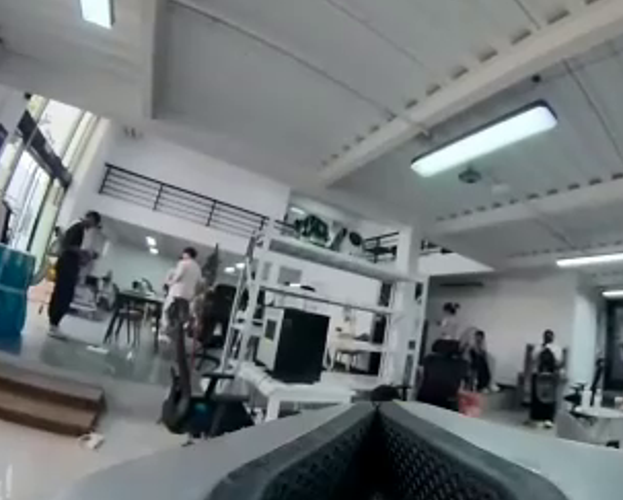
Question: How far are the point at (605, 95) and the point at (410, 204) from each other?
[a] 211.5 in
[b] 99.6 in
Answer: b

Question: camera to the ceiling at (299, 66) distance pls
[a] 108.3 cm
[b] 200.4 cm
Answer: b

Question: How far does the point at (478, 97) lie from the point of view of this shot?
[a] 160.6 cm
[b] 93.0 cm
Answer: a

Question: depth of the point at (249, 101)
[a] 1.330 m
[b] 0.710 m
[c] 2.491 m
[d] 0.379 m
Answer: c

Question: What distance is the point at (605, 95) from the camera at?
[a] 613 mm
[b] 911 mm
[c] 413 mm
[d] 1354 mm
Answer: d

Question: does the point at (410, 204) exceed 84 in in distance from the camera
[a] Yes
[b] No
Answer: a

